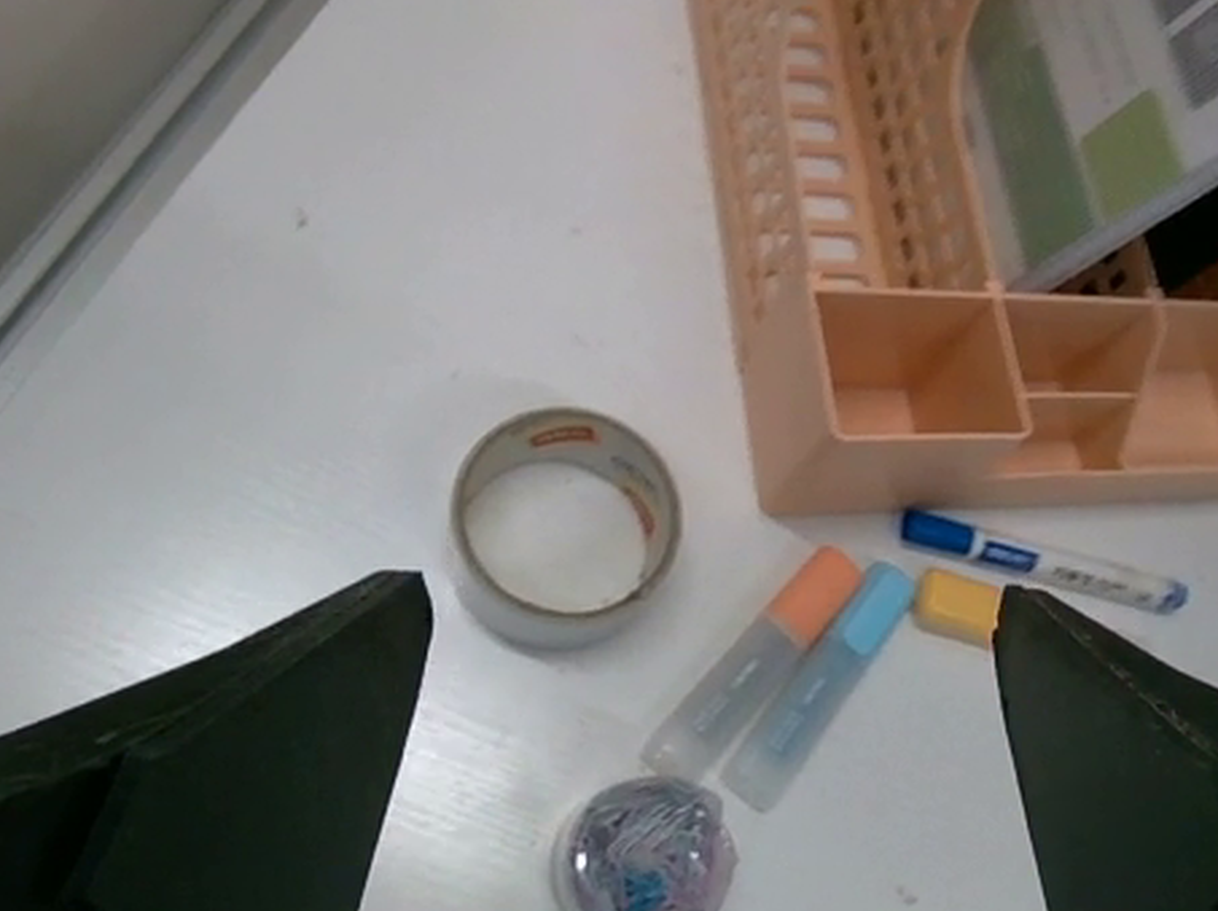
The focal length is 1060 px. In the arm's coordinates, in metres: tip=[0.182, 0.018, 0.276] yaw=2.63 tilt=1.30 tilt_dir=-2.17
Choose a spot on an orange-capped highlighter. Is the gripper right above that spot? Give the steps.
Orange-capped highlighter: at (756, 667)
Going straight down, the gripper lands at: (496, 808)
Error right in the picture ~ 0.095 m
Error up in the picture ~ 0.058 m
Picture right, in the arm's axes = (cos(yaw), sin(yaw)) = (cos(2.63), sin(2.63)) = (-0.872, 0.490)
Picture up, in the arm's axes = (-sin(yaw), cos(yaw)) = (-0.490, -0.872)
Move = error right * picture right + error up * picture up = 0.095 * (-0.872, 0.490) + 0.058 * (-0.490, -0.872) = (-0.111, -0.004) m
Target = tip + move = (0.182, 0.018) + (-0.111, -0.004) = (0.071, 0.014) m
Distance to move = sqrt((-0.111)**2 + (-0.004)**2) = 0.111 m
Lined up (within 0.02 m)? 0.111 >= 0.02, so no
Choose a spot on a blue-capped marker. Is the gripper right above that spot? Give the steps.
Blue-capped marker: at (937, 533)
Going straight down, the gripper lands at: (496, 808)
Error right in the picture ~ 0.177 m
Error up in the picture ~ 0.124 m
Picture right, in the arm's axes = (cos(yaw), sin(yaw)) = (cos(2.63), sin(2.63)) = (-0.872, 0.490)
Picture up, in the arm's axes = (-sin(yaw), cos(yaw)) = (-0.490, -0.872)
Move = error right * picture right + error up * picture up = 0.177 * (-0.872, 0.490) + 0.124 * (-0.490, -0.872) = (-0.215, -0.021) m
Target = tip + move = (0.182, 0.018) + (-0.215, -0.021) = (-0.033, -0.003) m
Distance to move = sqrt((-0.215)**2 + (-0.021)**2) = 0.216 m
Lined up (within 0.02 m)? 0.216 >= 0.02, so no
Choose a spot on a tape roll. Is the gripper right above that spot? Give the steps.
Tape roll: at (560, 436)
Going straight down, the gripper lands at: (496, 808)
Error right in the picture ~ 0.008 m
Error up in the picture ~ 0.139 m
Picture right, in the arm's axes = (cos(yaw), sin(yaw)) = (cos(2.63), sin(2.63)) = (-0.872, 0.490)
Picture up, in the arm's axes = (-sin(yaw), cos(yaw)) = (-0.490, -0.872)
Move = error right * picture right + error up * picture up = 0.008 * (-0.872, 0.490) + 0.139 * (-0.490, -0.872) = (-0.075, -0.117) m
Target = tip + move = (0.182, 0.018) + (-0.075, -0.117) = (0.107, -0.099) m
Distance to move = sqrt((-0.075)**2 + (-0.117)**2) = 0.139 m
Lined up (within 0.02 m)? 0.139 >= 0.02, so no
